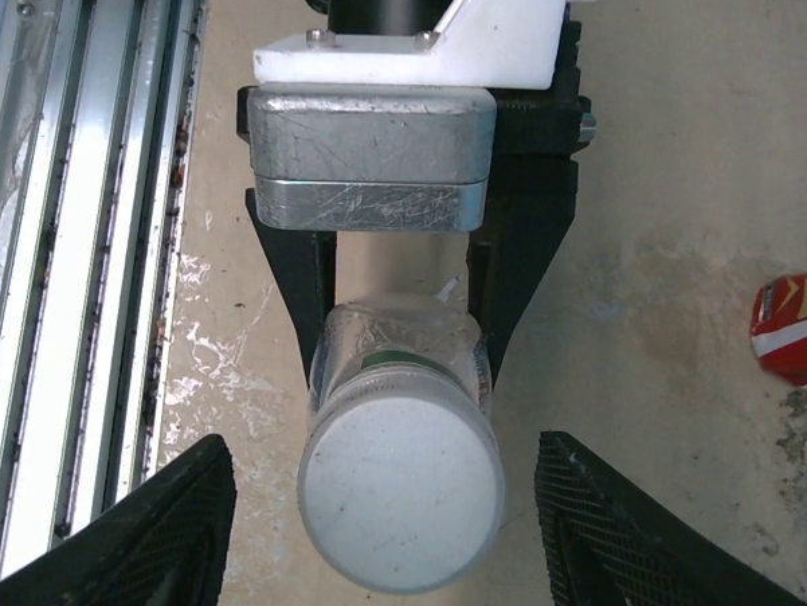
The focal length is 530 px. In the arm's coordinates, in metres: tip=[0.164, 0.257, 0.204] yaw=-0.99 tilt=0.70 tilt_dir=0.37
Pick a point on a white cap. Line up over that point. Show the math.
White cap: pixel (402, 484)
Spot straight below the gripper: (385, 459)
Gap right in the picture ≈ 0.002 m
Gap up in the picture ≈ -0.004 m
Picture right, in the arm's axes = (cos(yaw), sin(yaw)) = (cos(-0.99), sin(-0.99)) = (0.549, -0.836)
Picture up, in the arm's axes = (-sin(yaw), cos(yaw)) = (0.836, 0.549)
Move = gap right × picture right + gap up × picture up = 0.002 × (0.549, -0.836) + (-0.004) × (0.836, 0.549) = (-0.002, -0.004) m
New position = tip + move = (0.164, 0.257) + (-0.002, -0.004) = (0.162, 0.253) m
Distance to move = √((-0.002)² + (-0.004)²) = 0.004 m
Lined up before the move (within 0.02 m)? 0.004 < 0.02, so yes
